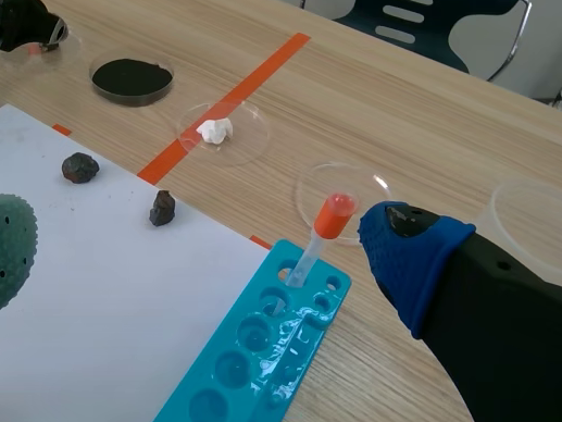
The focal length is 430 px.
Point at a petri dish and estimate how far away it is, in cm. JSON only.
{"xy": [248, 143], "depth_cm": 41.5}
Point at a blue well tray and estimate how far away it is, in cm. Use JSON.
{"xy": [222, 417], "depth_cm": 19.7}
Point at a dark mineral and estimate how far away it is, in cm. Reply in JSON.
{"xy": [78, 169], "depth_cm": 35.3}
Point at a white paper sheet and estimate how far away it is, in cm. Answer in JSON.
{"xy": [62, 381], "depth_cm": 26.3}
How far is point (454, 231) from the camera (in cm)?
8.5
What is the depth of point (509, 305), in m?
0.07
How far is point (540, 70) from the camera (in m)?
1.20
